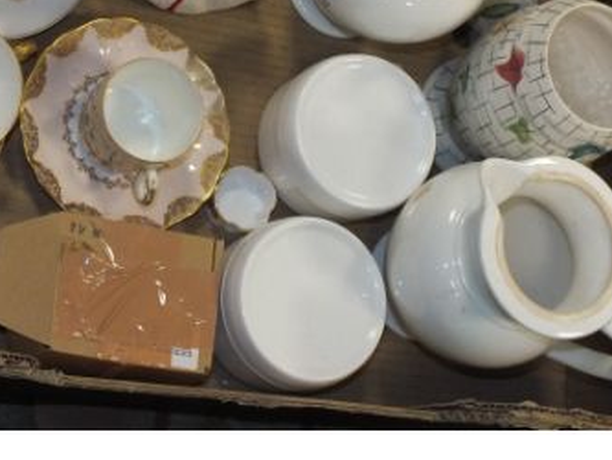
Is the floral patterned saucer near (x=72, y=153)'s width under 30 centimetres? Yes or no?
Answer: yes
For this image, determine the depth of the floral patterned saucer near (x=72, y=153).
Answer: 117.2 centimetres
